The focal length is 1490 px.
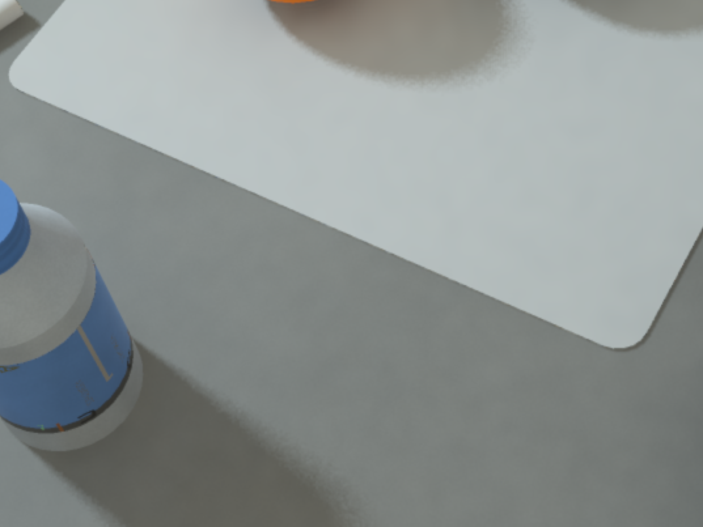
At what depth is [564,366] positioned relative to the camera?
51.7 cm

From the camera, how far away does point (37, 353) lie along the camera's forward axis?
465 mm

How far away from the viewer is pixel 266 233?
0.56 metres

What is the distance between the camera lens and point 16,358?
46.4 centimetres

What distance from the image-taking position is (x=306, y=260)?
551 millimetres

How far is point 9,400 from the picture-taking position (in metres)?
0.49

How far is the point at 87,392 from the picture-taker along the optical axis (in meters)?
0.50

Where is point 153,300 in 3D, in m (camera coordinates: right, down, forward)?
(-0.073, 0.013, 0.550)

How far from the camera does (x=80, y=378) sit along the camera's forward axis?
488 mm

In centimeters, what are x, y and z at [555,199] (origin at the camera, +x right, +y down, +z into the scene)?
(7.6, -2.4, 55.2)

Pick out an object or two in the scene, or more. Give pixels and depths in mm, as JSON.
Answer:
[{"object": "bottle", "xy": [26, 314], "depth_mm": 454}]
